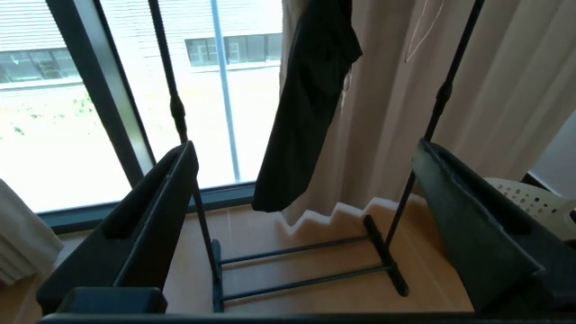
In camera coordinates, the surface at 238,109 has a depth of 1.31 meters.
For the surface at 362,197 versus the surface at 385,140, the deeper object is the surface at 362,197.
The surface at 422,120 lies at roughly 1.21 meters from the camera.
The surface at 314,211 is at a depth of 1.51 meters.
